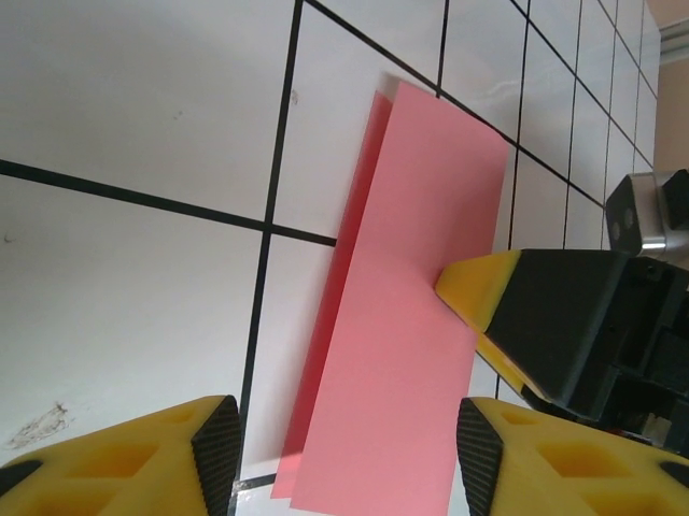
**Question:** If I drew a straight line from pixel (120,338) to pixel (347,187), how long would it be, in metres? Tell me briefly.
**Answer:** Pixel (120,338) and pixel (347,187) sit about 0.112 metres from each other.

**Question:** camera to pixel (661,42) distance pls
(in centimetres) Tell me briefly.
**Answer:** Pixel (661,42) lies at roughly 65.0 centimetres from the camera.

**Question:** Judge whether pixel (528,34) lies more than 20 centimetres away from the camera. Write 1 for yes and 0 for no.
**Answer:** 1

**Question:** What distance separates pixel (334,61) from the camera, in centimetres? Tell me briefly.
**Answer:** Pixel (334,61) is at a depth of 19.0 centimetres.

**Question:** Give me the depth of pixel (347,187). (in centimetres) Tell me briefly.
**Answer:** Pixel (347,187) sits 19.6 centimetres from the camera.

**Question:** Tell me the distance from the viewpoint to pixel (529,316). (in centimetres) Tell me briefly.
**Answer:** The camera is separated from pixel (529,316) by 15.6 centimetres.

